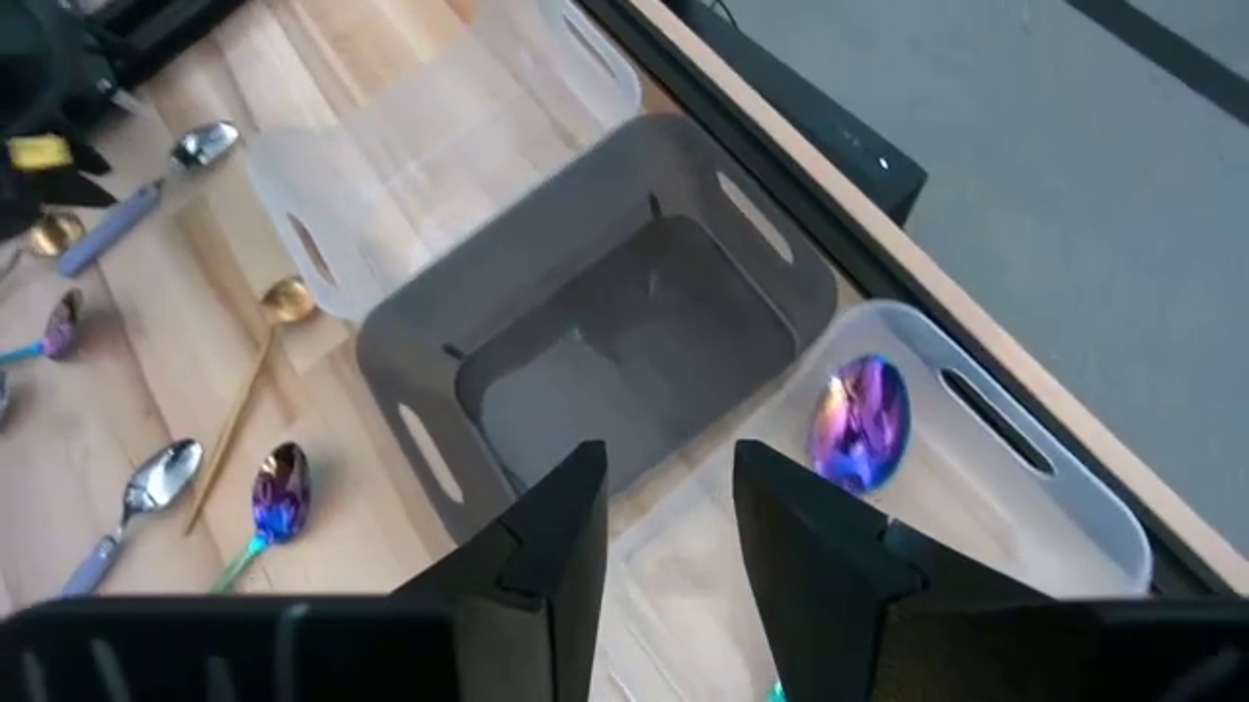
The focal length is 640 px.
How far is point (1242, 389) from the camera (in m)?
1.014
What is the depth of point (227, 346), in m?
0.416
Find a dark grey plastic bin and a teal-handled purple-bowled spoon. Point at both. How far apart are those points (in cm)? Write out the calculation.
Dark grey plastic bin: pixel (617, 311), depth ≈ 36.6 cm
Teal-handled purple-bowled spoon: pixel (59, 340), depth ≈ 43.2 cm
Gap across the image ≈ 38.4 cm
Depth gap = 43.2 − 36.6 = 6.6 cm
Straight-line distance = √(gap across the image² + depth gap²) = √(38.4² + 6.6²) = 39.0 cm
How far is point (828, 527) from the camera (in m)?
0.074
